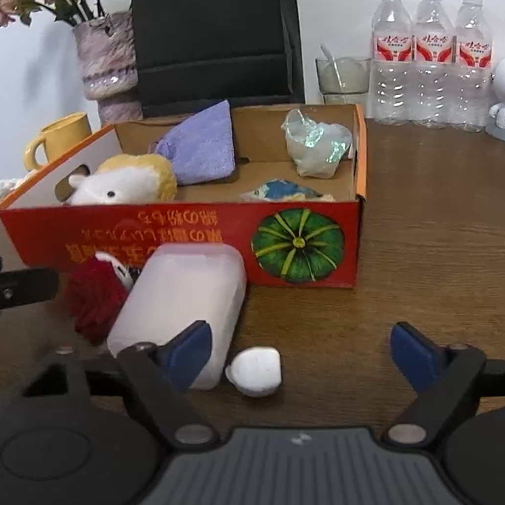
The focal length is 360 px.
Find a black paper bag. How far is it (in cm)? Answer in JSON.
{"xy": [214, 21], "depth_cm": 44.6}
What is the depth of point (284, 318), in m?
0.23
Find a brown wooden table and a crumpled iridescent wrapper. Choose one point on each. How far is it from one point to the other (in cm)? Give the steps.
Brown wooden table: pixel (496, 231), depth ≈ 29.7 cm
Crumpled iridescent wrapper: pixel (315, 143), depth ≈ 35.8 cm
Difference in the image plane ≈ 18.5 cm
Depth difference = 35.8 − 29.7 = 6.1 cm
Total distance = √(difference in the image plane² + depth difference²) = √(18.5² + 6.1²) = 19.5 cm
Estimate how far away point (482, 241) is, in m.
0.29
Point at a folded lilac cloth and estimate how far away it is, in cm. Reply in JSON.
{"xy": [204, 146], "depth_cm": 39.1}
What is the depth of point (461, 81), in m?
0.48
